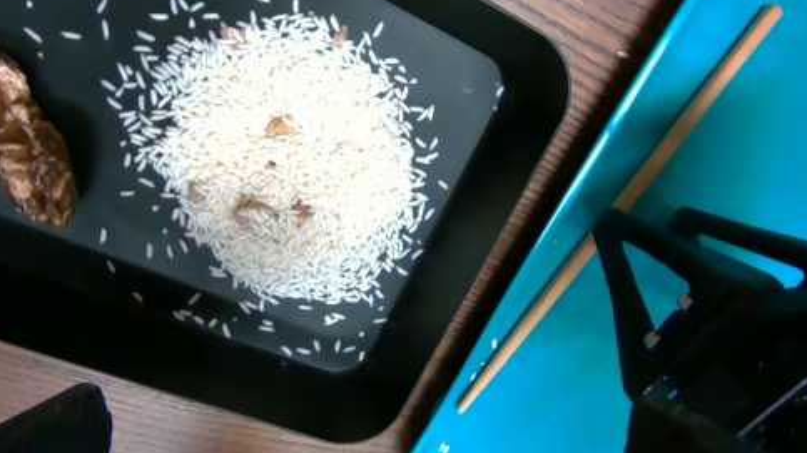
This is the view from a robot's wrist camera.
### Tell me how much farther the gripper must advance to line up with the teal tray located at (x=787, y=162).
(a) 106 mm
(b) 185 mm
(b)

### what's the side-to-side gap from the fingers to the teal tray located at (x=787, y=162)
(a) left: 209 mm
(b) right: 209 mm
(b)

